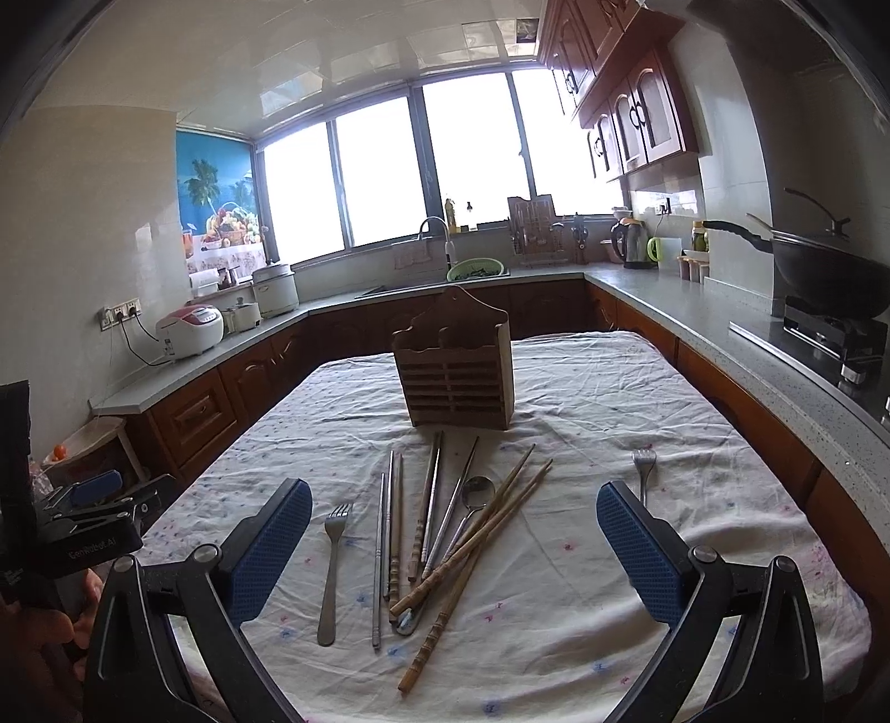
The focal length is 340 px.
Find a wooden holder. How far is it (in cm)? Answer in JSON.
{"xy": [452, 355], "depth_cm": 43.2}
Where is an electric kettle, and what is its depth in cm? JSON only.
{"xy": [628, 234], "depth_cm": 138.3}
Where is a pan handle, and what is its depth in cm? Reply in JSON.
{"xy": [724, 224], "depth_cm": 52.0}
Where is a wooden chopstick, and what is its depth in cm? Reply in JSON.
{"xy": [421, 591], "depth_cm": 22.7}
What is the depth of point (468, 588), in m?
0.236
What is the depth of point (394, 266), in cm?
211.5
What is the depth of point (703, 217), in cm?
104.5
